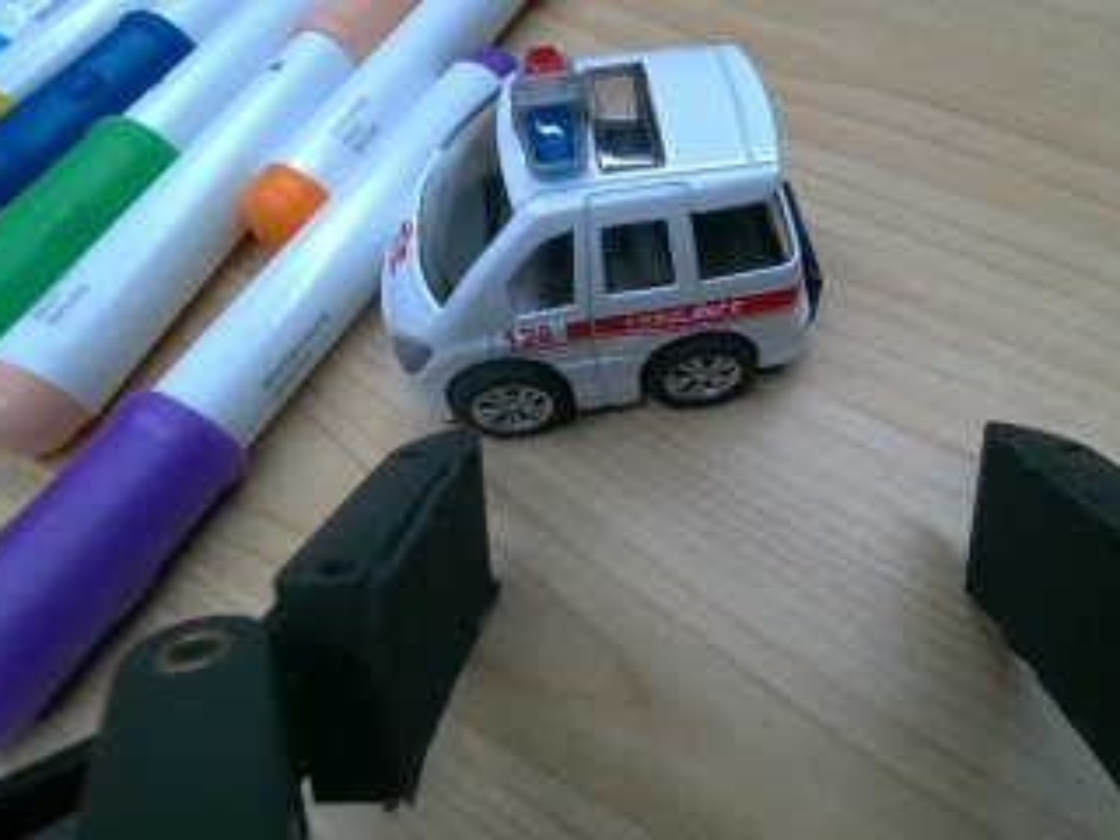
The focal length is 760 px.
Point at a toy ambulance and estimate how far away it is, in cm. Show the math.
Position in the image: (600, 271)
Opposite edges: (382, 267), (793, 199)
Apparent size = √((793 − 382)² + (267 − 199)²) = 417 px
Actual size ≈ 5.5 cm
Depth = focal length × actual size ÷ apparent size = 760 × 5.5 ÷ 417 = 10.0 cm
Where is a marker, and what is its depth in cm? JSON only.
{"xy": [22, 250], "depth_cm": 11.2}
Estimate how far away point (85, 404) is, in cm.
10.8
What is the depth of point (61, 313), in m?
0.107
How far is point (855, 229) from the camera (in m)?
0.137
